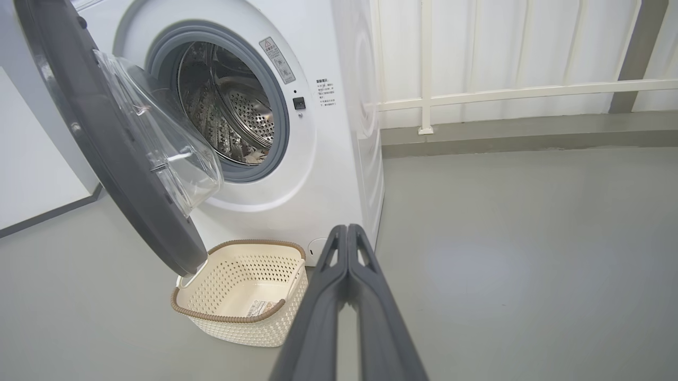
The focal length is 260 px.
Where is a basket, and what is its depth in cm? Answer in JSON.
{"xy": [249, 332], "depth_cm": 47.2}
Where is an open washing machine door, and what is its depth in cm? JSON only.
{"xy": [132, 174], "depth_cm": 24.6}
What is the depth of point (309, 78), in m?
0.435
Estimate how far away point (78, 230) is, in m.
1.208
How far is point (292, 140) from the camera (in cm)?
52.4
